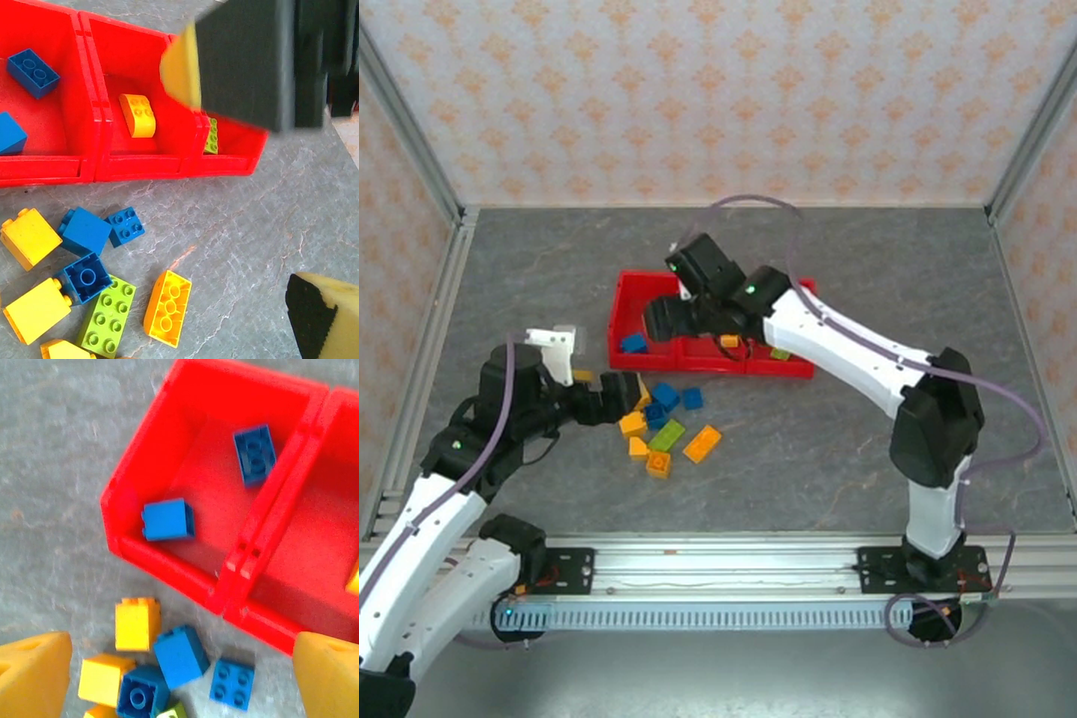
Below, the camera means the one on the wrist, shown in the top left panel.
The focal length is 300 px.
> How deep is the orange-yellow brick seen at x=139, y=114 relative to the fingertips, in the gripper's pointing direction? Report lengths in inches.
roughly 11.8 inches
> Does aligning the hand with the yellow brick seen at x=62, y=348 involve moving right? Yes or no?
no
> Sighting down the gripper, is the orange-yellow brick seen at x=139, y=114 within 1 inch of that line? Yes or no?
yes
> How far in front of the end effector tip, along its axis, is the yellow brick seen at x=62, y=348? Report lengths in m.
roughly 0.073 metres
